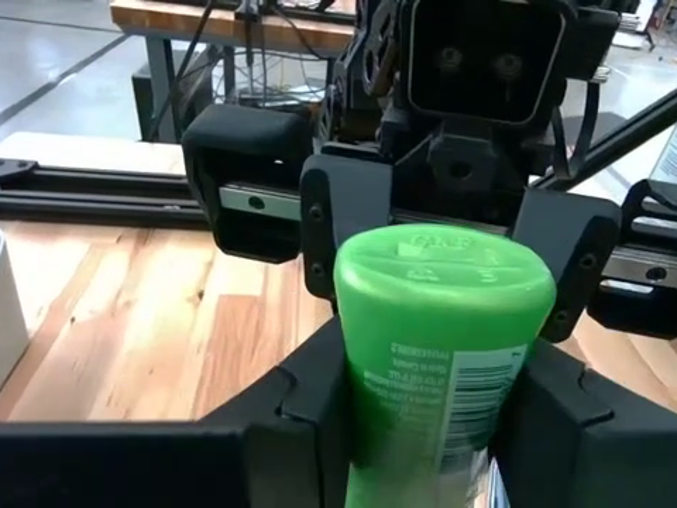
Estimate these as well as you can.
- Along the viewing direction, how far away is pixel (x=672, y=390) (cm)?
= 32.8
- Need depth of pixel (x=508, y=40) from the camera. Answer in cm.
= 13.4
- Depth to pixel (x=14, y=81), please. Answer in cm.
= 301.0
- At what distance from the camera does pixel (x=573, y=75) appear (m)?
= 0.136
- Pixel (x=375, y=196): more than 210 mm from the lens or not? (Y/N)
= N.
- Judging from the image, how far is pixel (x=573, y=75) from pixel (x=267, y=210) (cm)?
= 11.0
